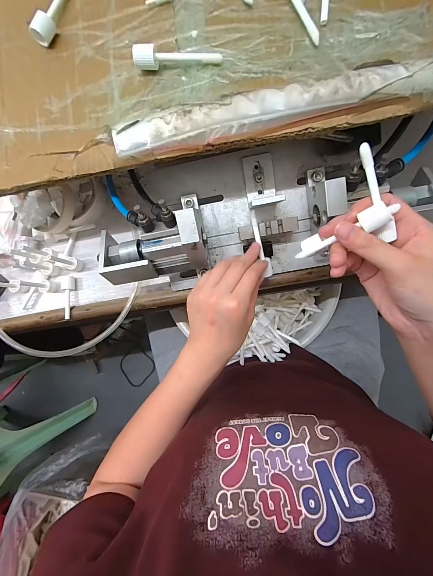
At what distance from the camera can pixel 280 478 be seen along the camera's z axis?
7.83 inches

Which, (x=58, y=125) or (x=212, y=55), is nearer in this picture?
(x=212, y=55)

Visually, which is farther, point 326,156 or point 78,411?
point 78,411

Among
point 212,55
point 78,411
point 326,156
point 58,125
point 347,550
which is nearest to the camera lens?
point 347,550

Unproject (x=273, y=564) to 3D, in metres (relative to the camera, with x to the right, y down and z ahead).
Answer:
(0.033, 0.160, 0.151)

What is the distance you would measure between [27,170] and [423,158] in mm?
520

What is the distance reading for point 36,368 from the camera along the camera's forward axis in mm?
1175

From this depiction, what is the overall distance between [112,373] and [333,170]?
3.661 feet

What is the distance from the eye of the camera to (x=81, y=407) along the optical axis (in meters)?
1.053

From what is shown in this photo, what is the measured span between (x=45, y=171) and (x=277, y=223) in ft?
0.839

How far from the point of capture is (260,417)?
250 millimetres

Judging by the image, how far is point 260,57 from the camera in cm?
24.5

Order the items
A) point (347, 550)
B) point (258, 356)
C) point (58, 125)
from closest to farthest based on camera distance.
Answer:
point (347, 550) → point (58, 125) → point (258, 356)

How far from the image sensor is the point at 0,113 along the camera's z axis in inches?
11.11

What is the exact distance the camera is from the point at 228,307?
10.06 inches

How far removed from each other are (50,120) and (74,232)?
16.8cm

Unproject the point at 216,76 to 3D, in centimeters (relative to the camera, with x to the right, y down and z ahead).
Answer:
(0.0, -20.0, 24.6)

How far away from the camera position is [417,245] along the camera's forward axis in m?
0.211

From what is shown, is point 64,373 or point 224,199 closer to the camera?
point 224,199

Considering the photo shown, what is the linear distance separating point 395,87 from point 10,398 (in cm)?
157.7

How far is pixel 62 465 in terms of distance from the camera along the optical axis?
700mm

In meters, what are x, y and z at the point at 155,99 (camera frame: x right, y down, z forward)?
(-0.060, -0.186, 0.256)

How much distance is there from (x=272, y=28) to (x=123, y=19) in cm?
15.2
